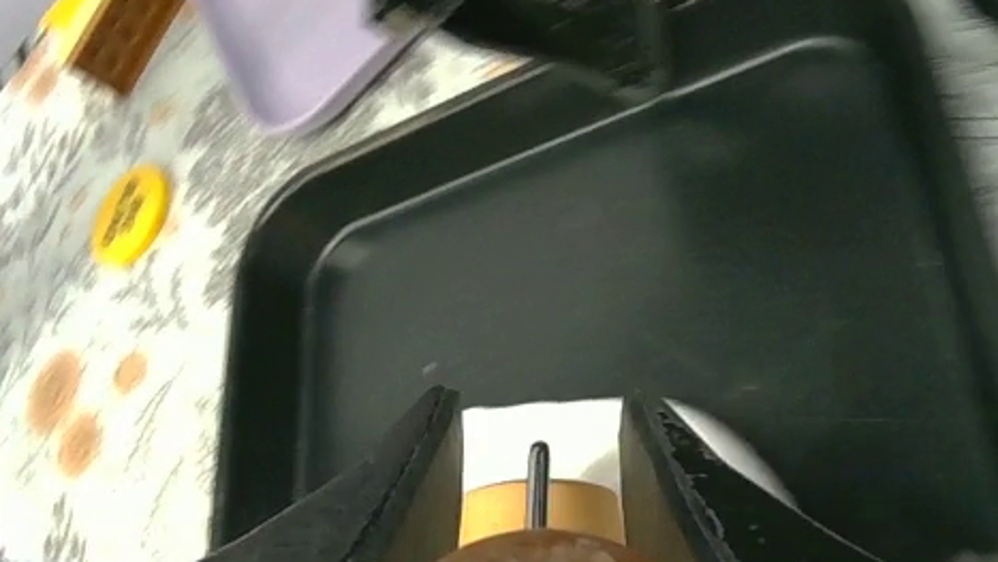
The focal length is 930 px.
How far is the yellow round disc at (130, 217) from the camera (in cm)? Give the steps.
Physical size ≈ 5.0 cm
Endpoints: (107, 264), (156, 167)
Size in the image = sqrt((156 - 107)^2 + (264 - 167)^2) = 109 px
Depth = focal length * physical size / size in the image = 930 * 5.0 / 109 = 42.7 cm
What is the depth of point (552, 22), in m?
0.244
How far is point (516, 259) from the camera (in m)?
0.298
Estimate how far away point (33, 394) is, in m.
0.427
